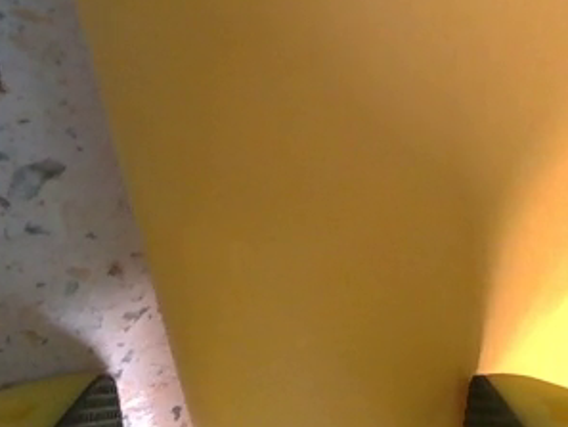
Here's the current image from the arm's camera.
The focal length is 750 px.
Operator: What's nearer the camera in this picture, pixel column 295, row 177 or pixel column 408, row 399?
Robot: Checking pixel column 295, row 177 against pixel column 408, row 399, the one with less depth is pixel column 295, row 177.
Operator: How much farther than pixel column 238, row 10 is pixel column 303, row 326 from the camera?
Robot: Depth-wise, pixel column 303, row 326 exceeds pixel column 238, row 10 by 0.9 inches.
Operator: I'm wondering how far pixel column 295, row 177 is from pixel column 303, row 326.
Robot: A string stretched from pixel column 303, row 326 to pixel column 295, row 177 would measure 0.8 inches.
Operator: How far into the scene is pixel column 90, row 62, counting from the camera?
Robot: Seen from the camera, pixel column 90, row 62 lies at a depth of 2.9 inches.
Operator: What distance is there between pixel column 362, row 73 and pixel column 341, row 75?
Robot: The direct distance between pixel column 362, row 73 and pixel column 341, row 75 works out to 0.1 inches.
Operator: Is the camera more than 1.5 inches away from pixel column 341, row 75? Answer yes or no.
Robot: Yes.
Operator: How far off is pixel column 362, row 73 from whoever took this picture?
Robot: Pixel column 362, row 73 appears at a camera distance of 3.2 inches.
